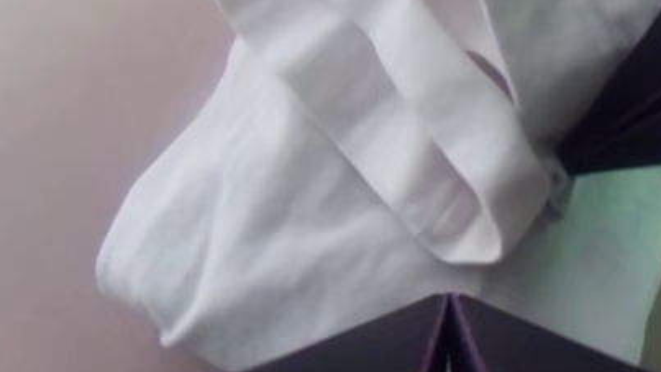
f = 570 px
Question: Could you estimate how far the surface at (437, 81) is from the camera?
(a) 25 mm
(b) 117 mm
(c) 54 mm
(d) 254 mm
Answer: b

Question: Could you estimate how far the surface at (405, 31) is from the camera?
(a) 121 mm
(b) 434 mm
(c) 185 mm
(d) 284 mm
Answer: a

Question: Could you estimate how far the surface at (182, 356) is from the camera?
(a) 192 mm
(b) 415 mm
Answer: a

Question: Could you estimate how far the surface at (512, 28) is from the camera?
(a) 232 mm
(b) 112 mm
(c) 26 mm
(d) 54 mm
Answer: b

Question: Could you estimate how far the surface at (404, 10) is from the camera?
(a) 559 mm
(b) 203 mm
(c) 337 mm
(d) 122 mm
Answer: d

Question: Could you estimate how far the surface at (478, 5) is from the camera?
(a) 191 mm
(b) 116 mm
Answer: b

